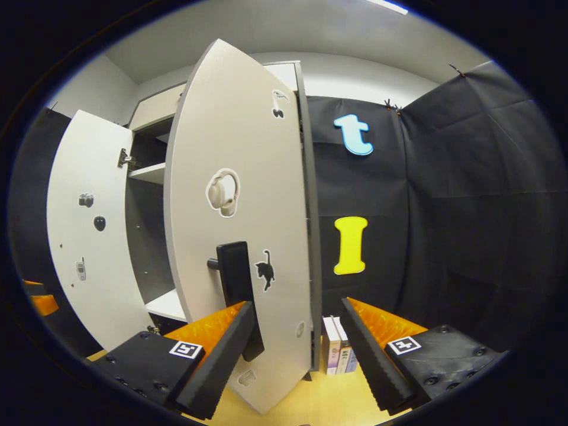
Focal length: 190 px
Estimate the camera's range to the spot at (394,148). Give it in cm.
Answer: About 91.5 centimeters
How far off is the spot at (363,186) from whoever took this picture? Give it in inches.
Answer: About 35.6 inches
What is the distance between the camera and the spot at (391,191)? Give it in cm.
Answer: About 90.7 centimeters
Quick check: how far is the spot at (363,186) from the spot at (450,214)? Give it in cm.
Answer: About 47.6 centimeters
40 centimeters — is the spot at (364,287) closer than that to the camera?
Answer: No
